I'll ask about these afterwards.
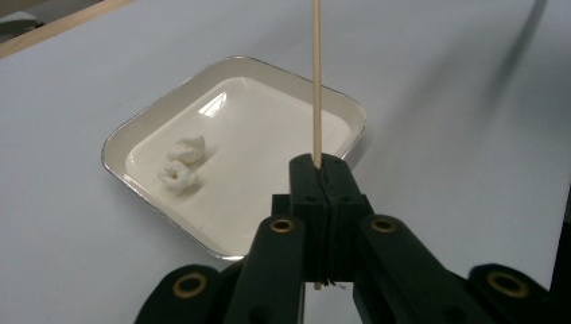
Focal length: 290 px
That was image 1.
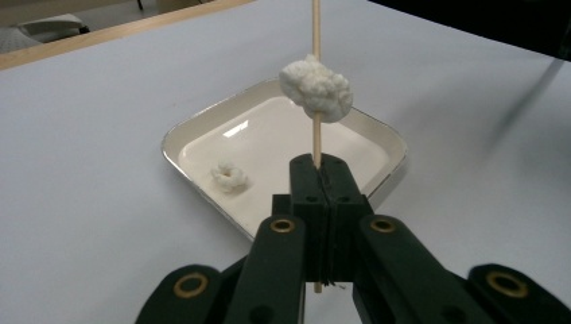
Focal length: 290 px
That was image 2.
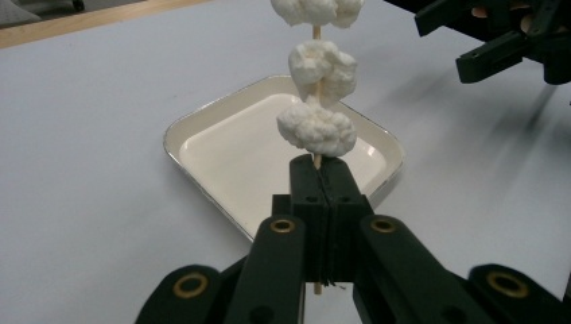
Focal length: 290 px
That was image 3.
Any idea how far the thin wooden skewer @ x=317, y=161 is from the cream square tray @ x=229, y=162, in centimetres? 13.1
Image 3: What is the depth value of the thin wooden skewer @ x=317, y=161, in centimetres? 11.1
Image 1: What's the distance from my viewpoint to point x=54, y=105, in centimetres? 26.3
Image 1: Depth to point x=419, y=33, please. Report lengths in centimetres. 31.3
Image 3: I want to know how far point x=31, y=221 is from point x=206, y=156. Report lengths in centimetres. 11.7
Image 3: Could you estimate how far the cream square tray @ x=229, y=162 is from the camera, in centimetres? 22.9
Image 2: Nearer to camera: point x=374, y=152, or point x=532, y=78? point x=374, y=152
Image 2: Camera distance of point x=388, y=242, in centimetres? 6.1
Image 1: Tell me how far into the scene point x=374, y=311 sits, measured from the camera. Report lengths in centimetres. 6.2
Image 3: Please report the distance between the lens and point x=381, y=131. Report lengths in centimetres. 24.9
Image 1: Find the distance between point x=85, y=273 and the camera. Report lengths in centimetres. 16.6
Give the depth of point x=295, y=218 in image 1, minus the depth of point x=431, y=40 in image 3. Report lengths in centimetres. -35.3
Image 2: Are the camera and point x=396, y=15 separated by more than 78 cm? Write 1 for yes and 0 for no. 0
